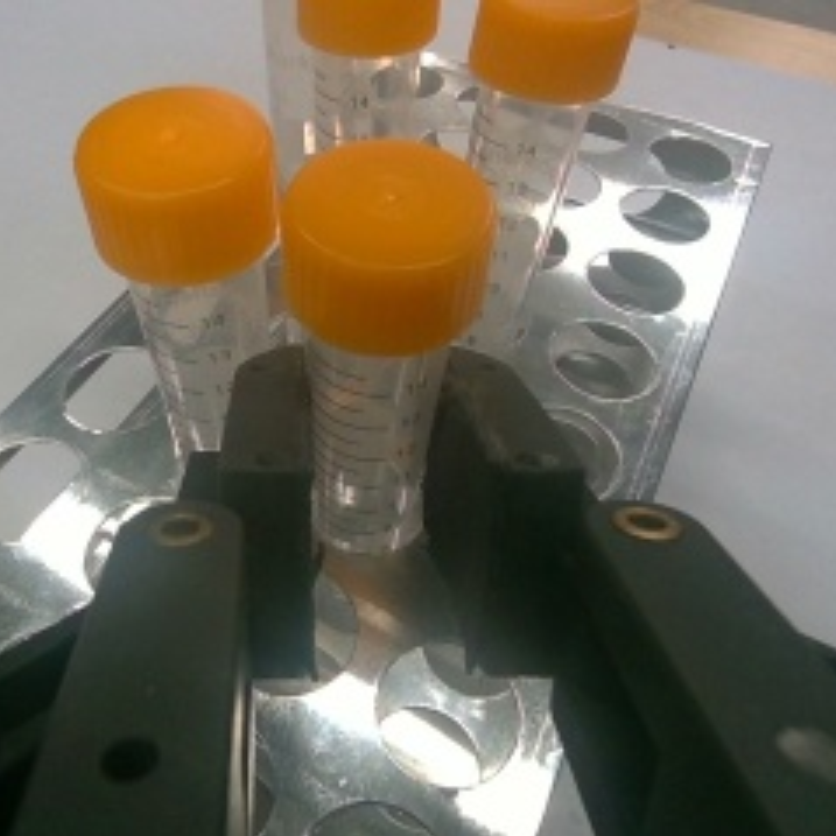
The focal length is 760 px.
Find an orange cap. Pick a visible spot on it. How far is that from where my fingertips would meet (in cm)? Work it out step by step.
Where the fingertips would meet: pixel (373, 463), depth ~ 11.2 cm
Orange cap: pixel (173, 159), depth ~ 7.5 cm
Forward = object depth - fingertip depth = 7.5 - 11.2 = -3.7 cm
Right of the fingertips ~ -2.3 cm
Down from the fingertips ~ -3.2 cm
Distance = sqrt(forward**2 + right**2 + down**2) = sqrt((-3.7)**2 + (-2.3)**2 + (-3.2)**2) = 5.4 cm
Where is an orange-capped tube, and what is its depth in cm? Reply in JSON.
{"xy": [421, 264], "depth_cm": 6.4}
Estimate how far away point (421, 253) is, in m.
0.06
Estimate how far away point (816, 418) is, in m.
0.22
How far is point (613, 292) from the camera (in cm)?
14.6
